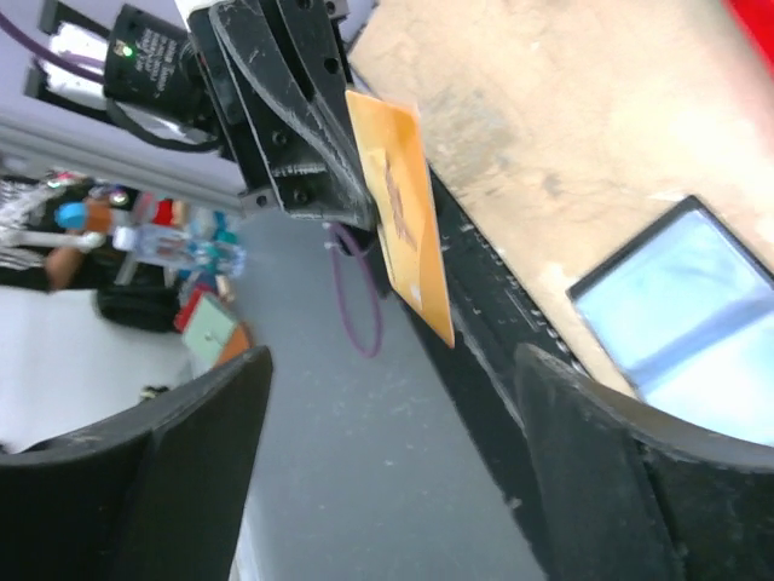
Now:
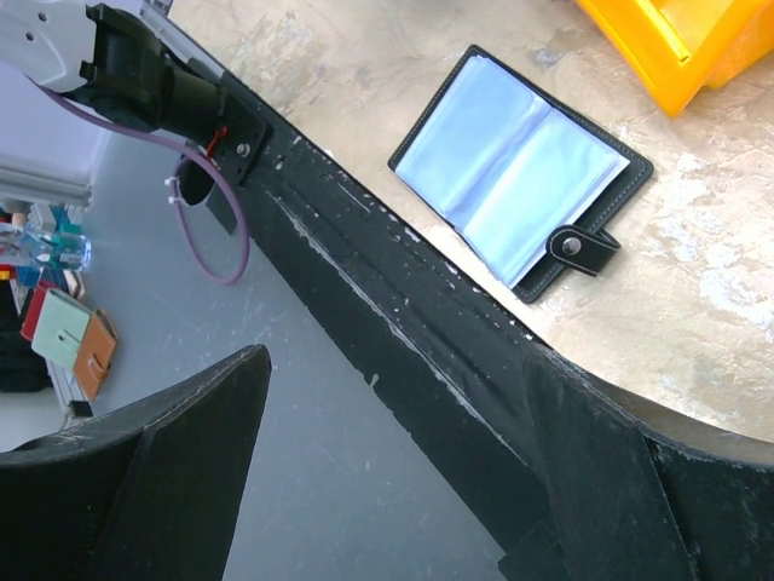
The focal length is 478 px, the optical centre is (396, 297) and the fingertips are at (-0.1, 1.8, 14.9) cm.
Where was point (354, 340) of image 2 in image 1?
[499, 456]
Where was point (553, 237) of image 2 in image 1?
out of view
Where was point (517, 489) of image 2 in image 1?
out of view
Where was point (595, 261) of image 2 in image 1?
out of view
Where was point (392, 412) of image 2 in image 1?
[528, 544]
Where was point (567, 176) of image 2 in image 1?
out of view
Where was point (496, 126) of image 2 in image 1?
[705, 302]
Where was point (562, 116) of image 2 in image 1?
out of view
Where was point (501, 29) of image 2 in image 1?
[732, 187]
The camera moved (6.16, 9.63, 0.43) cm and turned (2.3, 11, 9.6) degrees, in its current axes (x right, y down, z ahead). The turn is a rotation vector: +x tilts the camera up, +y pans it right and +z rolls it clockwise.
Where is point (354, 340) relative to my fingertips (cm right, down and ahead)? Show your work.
Match in image 1: (499, 456)
Lens distortion: small
With the camera's turn undone = (499, 456) rotated by (-2.3, -11, -9.6) degrees = (433, 461)
Parallax in y = 461 - 340 = 121 px
Pixels from centre = 461 - 297 = 164 px
Depth = (focal length · move down - pixels from centre · move ahead) / parallax = (478 · 9.63 - 164 · 0.43) / 121 = (4603.14 - 70.52) / 121 = 4532.62 / 121 = 37.5 cm
Right of the camera = (x - centre x) · depth / focal length = (354 - 396) · 37.5 / 478 = -3.3 cm
Down from the camera = (y - centre y) · depth / focal length = (340 - 297) · 37.5 / 478 = 3.4 cm
From the fingertips = (right, down, depth) - fingertips = (-3.3, 3.4, 37.5) - (-0.1, 1.8, 14.9) = (-3.2, 1.6, 22.6) cm
If I closed now, would that point be between the fingertips? no
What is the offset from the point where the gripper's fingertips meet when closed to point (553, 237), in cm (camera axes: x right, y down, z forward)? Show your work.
Match in image 1: out of view, so can't triangulate
Estimated depth ≈ 24.7 cm
Right of the camera = (x - centre x) · depth / focal length = (553 - 396) · 24.7 / 478 = 8.1 cm
Down from the camera = (y - centre y) · depth / focal length = (237 - 297) · 24.7 / 478 = -3.1 cm
From the fingertips = (right, down, depth) - fingertips = (8.1, -3.1, 24.7) - (-0.1, 1.8, 14.9) = (8.2, -4.9, 9.8) cm
If I closed now, would that point be between the fingertips? no
